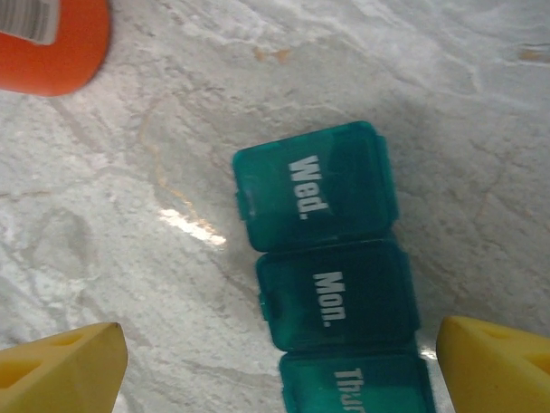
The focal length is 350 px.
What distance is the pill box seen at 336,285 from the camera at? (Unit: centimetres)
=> 9.4 cm
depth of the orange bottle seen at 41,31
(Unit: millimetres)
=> 100 mm
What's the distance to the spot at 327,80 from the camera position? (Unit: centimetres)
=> 10.6 cm
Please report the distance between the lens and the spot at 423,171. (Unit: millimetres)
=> 103 mm
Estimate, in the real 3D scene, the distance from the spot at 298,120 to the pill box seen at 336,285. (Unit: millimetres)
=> 52 mm
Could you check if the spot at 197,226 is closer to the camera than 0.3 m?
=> yes
